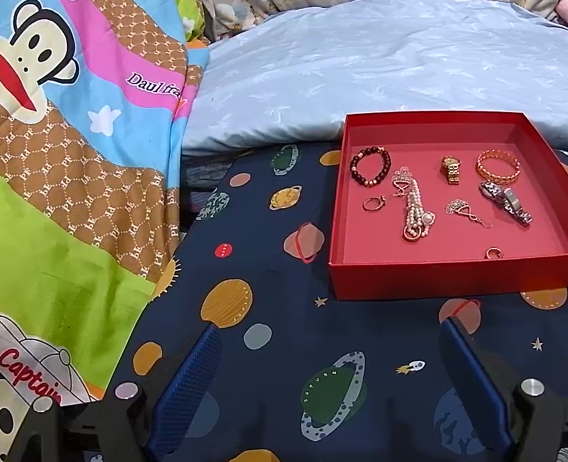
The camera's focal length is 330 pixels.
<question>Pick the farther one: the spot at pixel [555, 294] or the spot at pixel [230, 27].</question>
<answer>The spot at pixel [230, 27].</answer>
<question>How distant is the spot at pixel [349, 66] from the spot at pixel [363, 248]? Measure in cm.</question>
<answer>Roughly 40.6 cm.</answer>
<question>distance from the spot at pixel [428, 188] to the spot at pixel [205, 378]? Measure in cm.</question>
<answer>Roughly 31.8 cm.</answer>
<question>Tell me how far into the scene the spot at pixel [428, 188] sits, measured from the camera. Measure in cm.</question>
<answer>Roughly 33.7 cm.</answer>
